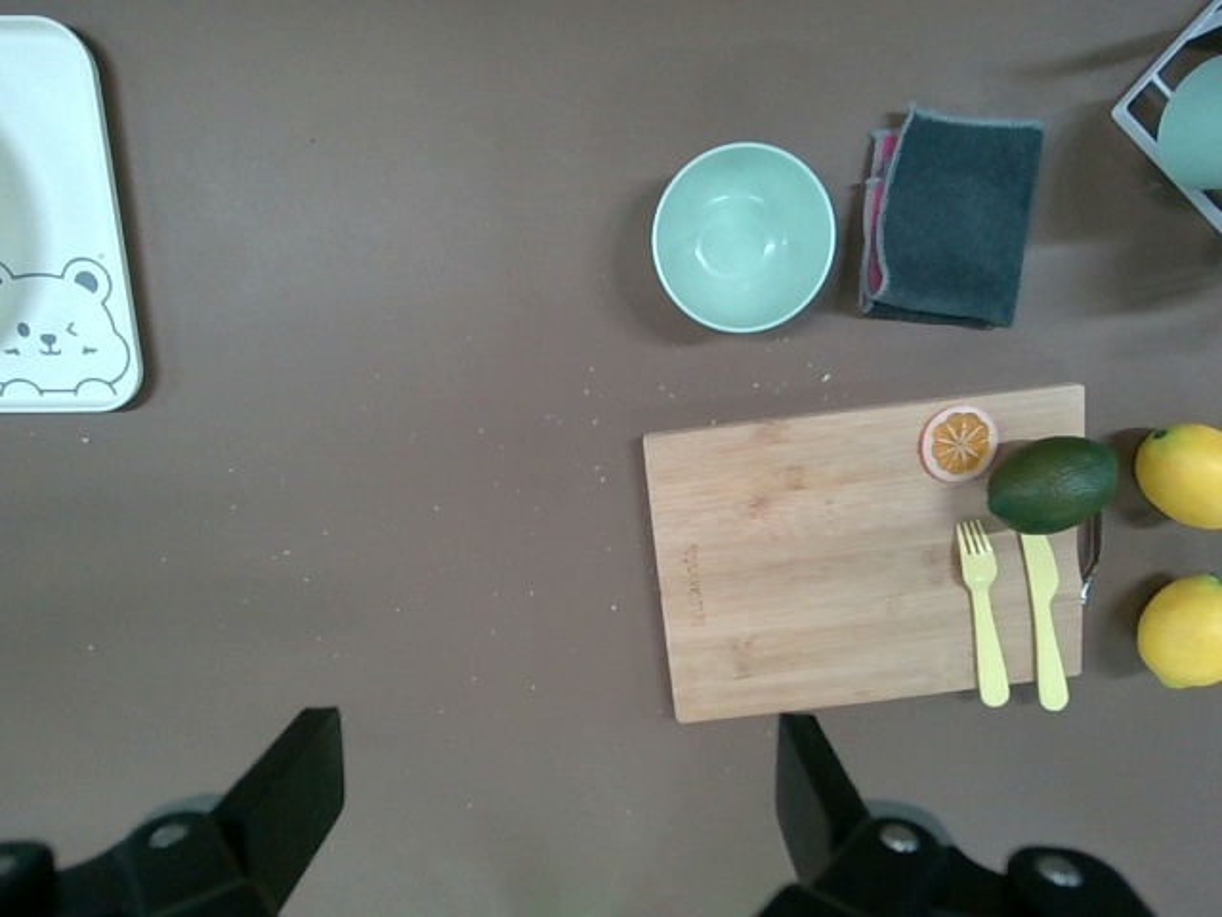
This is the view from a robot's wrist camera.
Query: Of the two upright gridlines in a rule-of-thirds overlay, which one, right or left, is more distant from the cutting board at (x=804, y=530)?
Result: Left.
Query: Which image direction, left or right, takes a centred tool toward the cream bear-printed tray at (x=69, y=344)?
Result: Left.
